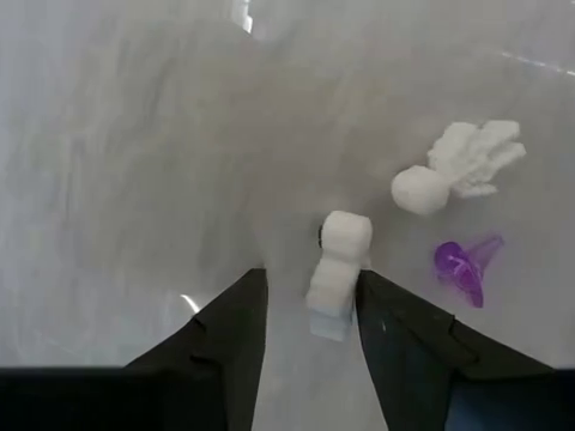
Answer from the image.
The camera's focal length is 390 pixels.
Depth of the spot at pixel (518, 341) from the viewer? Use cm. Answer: 13.6
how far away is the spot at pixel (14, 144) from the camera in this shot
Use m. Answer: 0.081
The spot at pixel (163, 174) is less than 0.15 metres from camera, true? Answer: yep
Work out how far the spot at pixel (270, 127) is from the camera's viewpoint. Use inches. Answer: 3.6
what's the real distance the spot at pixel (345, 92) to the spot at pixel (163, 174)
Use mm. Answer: 47
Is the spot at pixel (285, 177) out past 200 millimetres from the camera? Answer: nope
